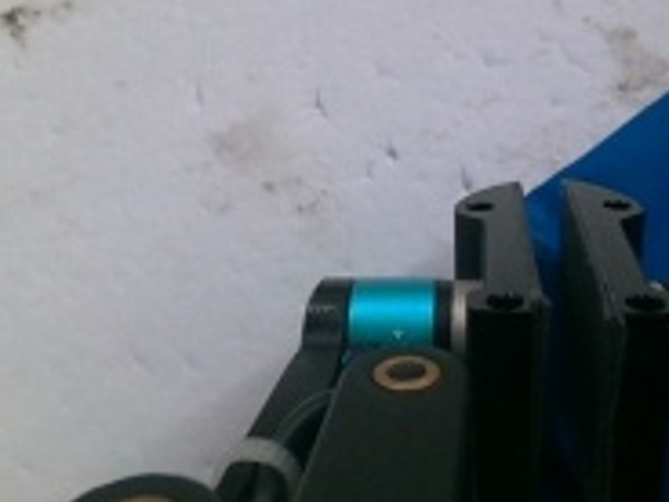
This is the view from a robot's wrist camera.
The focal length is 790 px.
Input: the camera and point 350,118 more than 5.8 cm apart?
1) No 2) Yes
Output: 2
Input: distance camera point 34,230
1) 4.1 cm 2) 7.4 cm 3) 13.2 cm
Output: 3
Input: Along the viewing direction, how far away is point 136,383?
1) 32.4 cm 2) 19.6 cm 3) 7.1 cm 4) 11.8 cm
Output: 4
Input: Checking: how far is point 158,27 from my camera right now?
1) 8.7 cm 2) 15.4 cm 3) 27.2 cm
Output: 2
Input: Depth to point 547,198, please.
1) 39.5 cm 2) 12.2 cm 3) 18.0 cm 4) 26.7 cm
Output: 2
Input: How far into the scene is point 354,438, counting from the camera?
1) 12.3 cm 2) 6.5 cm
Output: 2
